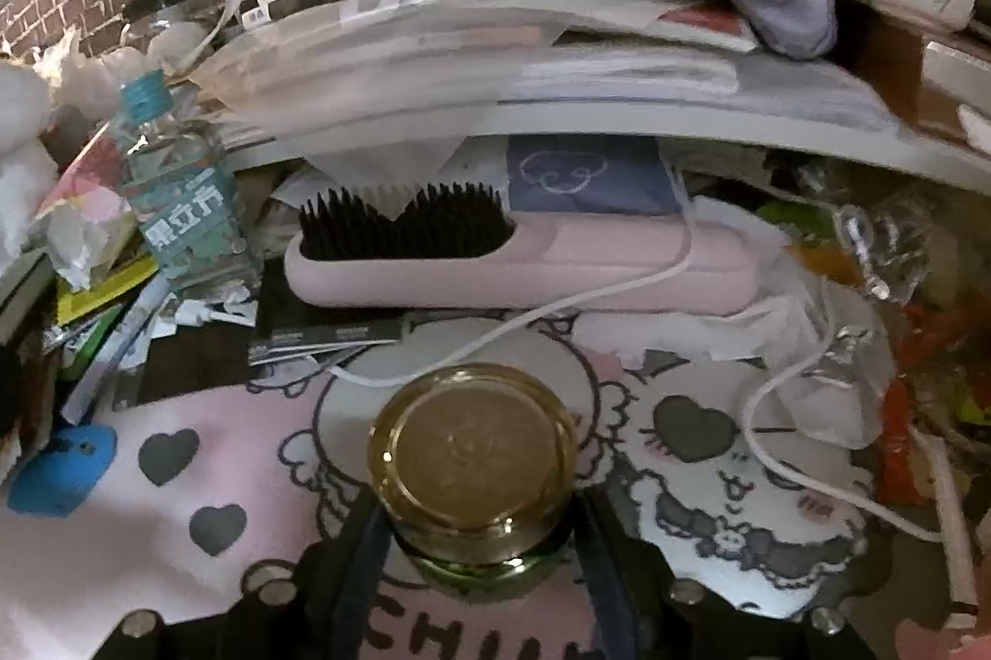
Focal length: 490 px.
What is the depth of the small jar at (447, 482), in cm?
9.6
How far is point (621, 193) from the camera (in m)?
0.193
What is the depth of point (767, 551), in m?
0.122
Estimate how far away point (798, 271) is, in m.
0.179
